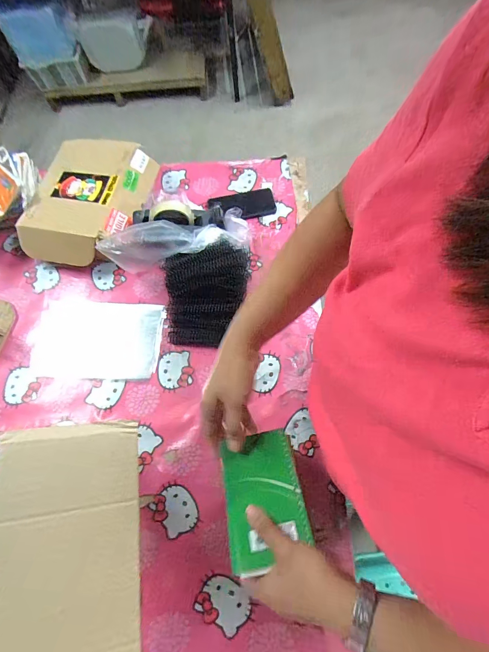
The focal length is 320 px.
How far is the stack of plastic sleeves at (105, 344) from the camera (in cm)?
70.9
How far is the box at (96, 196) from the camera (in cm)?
78.6
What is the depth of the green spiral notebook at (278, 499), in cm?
36.7
